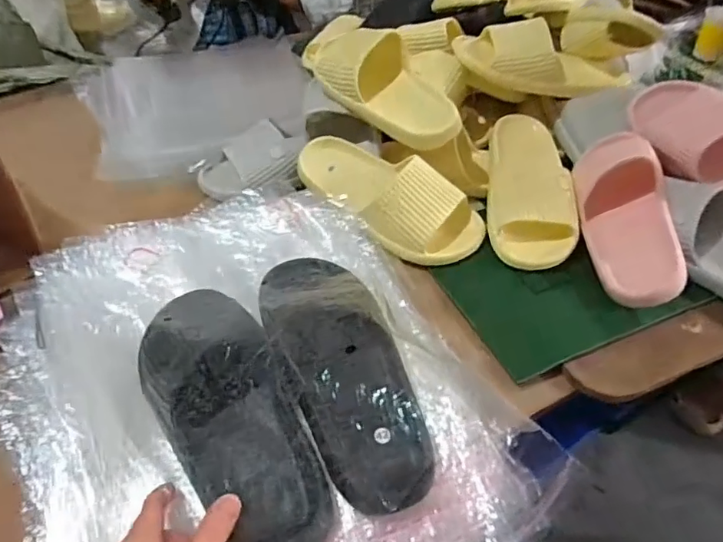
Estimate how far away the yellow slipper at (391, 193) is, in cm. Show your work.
Opposite edges: (317, 137), (471, 255)
Real size across the view ≈ 23.9 cm
Size in pixels = √((471 - 317)² + (255 - 137)²) = 194 px
Focal length ≈ 530 px
Distance = focal length · real size / size in pixels = 530 · 23.9 / 194 = 65.3 cm
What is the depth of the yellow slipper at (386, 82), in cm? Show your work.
Opposite edges: (339, 34), (433, 150)
Real size across the view ≈ 19.9 cm
Size in pixels = √((433 - 339)² + (150 - 34)²) = 149 px
Distance = focal length · real size / size in pixels = 530 · 19.9 / 149 = 70.8 cm
